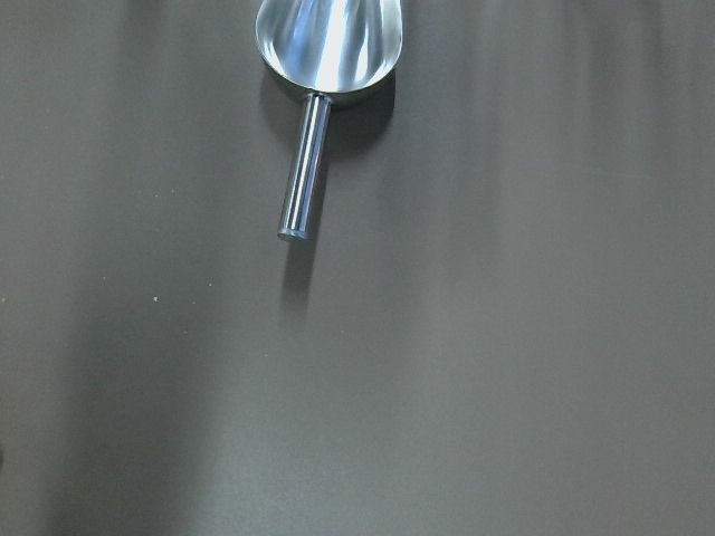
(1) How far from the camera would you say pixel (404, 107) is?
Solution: It's roughly 377 mm from the lens.
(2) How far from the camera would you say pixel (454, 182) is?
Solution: It's roughly 374 mm from the lens.
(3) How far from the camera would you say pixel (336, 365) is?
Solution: It's roughly 353 mm from the lens.
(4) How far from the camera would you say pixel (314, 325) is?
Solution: It's roughly 355 mm from the lens.
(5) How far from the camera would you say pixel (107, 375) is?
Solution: It's roughly 339 mm from the lens.
